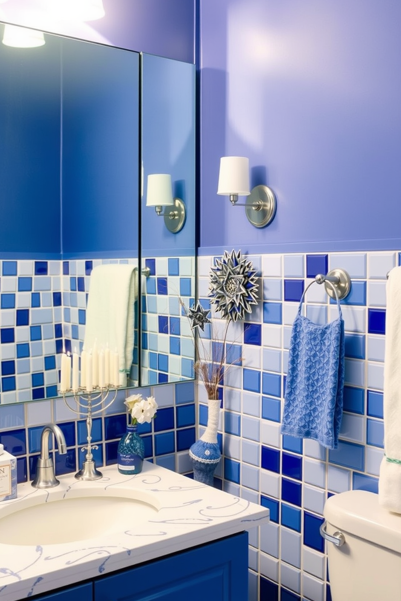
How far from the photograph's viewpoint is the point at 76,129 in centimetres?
182

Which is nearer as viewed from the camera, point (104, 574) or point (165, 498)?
point (104, 574)

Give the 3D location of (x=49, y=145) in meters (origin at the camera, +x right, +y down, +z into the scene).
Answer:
(-0.42, -0.43, 1.77)

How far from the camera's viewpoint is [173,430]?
2061mm

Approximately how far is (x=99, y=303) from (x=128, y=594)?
83 centimetres

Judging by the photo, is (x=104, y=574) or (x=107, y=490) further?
(x=107, y=490)

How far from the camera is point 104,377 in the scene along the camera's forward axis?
184 centimetres

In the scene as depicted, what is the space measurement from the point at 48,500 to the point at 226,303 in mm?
754

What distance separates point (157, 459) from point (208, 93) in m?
1.19

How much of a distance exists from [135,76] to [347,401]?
1.15 meters

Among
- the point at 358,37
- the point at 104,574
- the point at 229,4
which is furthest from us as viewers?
the point at 229,4

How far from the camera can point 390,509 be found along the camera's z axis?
144 cm

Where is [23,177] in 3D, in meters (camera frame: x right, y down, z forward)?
(-0.48, -0.34, 1.73)

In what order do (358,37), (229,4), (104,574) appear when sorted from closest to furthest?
(104,574), (358,37), (229,4)

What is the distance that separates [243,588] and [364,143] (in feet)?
3.72

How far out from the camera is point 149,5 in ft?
6.55

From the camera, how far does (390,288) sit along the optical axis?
55.5 inches

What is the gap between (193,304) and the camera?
211 centimetres

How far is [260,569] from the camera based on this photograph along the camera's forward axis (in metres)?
1.91

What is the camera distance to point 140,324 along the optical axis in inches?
78.6

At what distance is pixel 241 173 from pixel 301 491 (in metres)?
0.91

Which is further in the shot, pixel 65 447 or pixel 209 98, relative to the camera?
pixel 209 98

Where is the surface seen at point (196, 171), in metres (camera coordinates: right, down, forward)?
(-0.01, -0.43, 2.11)
